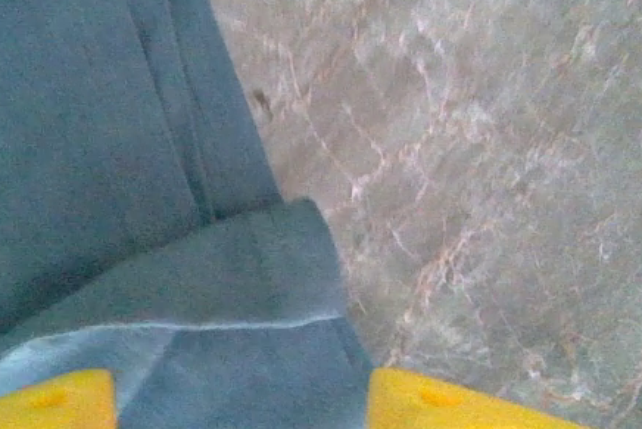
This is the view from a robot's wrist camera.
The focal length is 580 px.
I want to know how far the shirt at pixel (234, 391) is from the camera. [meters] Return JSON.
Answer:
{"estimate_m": 0.163}
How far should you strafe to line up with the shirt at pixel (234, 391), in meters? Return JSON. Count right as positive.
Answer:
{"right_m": -0.002}
